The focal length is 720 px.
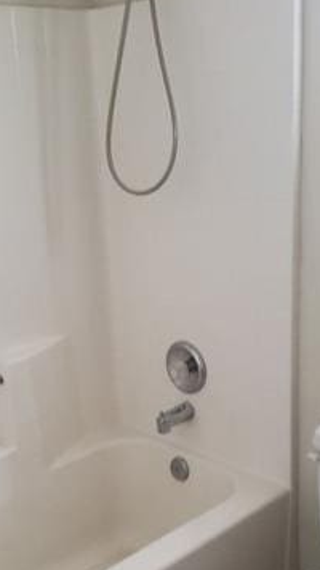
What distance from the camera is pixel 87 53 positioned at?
7.44ft

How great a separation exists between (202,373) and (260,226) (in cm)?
50

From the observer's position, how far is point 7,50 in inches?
82.1

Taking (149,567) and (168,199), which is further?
(168,199)

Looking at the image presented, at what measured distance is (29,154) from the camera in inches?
86.0

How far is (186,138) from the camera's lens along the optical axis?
6.78 ft

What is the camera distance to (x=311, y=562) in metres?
2.07

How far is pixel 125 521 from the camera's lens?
2.42 meters

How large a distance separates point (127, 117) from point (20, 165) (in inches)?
13.9

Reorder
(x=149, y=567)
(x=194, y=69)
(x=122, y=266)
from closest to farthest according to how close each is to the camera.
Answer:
(x=149, y=567)
(x=194, y=69)
(x=122, y=266)

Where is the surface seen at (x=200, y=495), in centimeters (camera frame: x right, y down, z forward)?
(13, 65, 220)

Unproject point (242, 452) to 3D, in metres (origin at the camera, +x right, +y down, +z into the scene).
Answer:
(0.25, 0.50, 2.12)

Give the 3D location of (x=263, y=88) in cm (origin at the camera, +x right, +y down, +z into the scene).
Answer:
(26, -49, 185)

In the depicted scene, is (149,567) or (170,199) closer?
(149,567)

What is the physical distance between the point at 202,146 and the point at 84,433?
1.04 metres

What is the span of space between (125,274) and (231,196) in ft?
1.75

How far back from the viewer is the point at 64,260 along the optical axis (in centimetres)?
233

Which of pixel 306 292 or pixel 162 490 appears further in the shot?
pixel 162 490

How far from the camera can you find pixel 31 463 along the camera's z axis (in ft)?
7.32

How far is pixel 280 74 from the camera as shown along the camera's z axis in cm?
180

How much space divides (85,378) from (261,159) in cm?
97

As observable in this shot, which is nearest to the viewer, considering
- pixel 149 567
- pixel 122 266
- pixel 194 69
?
pixel 149 567

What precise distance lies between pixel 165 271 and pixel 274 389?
503 mm
